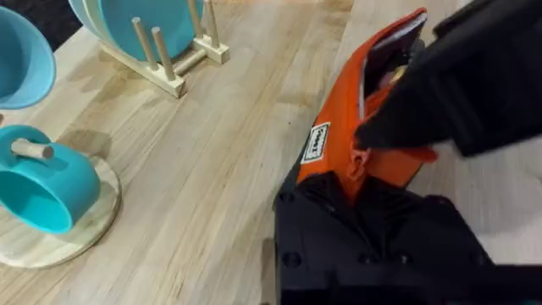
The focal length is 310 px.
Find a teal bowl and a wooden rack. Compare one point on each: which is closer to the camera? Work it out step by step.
Teal bowl: at (17, 58), depth ≈ 19.5 cm
Wooden rack: at (163, 52), depth ≈ 28.9 cm
Comparison: 19.5 < 28.9
Closer to the camera: teal bowl
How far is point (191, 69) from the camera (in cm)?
35.0
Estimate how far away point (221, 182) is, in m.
0.273
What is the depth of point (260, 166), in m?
0.282
